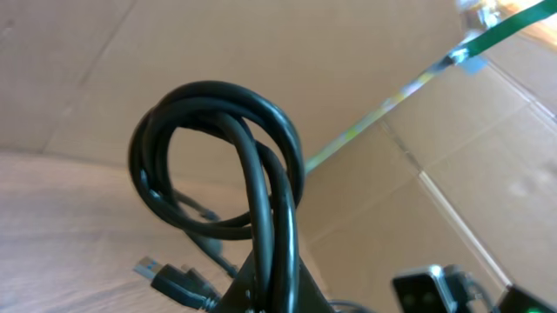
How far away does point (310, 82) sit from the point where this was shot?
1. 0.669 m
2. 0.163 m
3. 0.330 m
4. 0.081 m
1.
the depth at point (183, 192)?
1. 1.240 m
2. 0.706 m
2.
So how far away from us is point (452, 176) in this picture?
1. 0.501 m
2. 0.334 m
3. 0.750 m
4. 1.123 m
3.
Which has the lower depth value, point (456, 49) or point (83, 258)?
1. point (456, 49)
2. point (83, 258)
2.
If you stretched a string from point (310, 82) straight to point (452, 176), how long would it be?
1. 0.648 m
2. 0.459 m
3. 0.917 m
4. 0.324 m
2.
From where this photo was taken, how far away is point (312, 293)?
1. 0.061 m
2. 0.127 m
1.
